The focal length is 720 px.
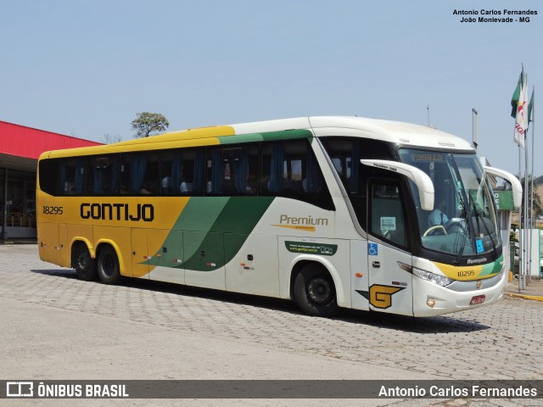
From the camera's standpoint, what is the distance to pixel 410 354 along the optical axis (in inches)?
372

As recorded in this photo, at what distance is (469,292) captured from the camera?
11359 millimetres

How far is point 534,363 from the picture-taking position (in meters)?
9.29

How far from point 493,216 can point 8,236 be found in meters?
38.7

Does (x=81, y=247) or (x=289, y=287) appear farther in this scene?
(x=81, y=247)

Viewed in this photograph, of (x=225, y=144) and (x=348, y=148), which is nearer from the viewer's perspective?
(x=348, y=148)

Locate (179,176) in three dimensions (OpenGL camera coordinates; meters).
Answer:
(-2.01, 0.58, -15.62)

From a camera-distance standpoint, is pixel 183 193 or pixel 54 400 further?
pixel 183 193

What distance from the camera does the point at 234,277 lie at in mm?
14352

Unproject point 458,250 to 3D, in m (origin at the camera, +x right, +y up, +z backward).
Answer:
(2.96, -0.75, -11.34)

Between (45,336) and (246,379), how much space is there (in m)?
3.50

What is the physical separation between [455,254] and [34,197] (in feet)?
144

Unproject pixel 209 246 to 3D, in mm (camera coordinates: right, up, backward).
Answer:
(-1297, -891, -14906)

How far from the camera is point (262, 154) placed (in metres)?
13.7

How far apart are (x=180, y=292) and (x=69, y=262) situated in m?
4.16

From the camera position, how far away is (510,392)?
7.43 m

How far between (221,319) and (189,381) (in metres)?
4.86

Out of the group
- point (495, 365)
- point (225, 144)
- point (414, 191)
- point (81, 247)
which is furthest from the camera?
point (81, 247)

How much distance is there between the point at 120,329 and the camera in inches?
406

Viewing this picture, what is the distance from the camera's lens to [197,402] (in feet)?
21.3

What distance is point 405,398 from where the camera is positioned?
700cm

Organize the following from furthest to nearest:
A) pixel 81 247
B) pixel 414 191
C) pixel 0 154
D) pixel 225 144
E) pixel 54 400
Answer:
pixel 0 154 > pixel 81 247 > pixel 225 144 > pixel 414 191 > pixel 54 400

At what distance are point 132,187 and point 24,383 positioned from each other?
401 inches
